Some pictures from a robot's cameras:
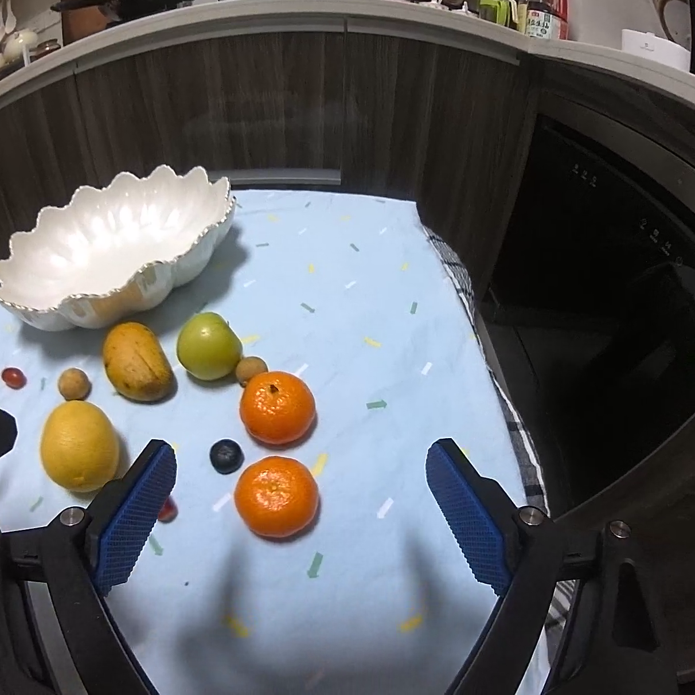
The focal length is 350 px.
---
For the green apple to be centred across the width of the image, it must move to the right.
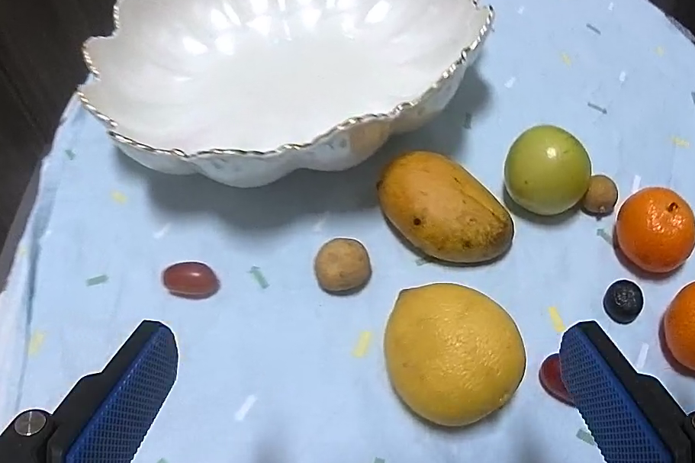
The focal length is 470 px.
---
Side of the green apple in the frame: right.
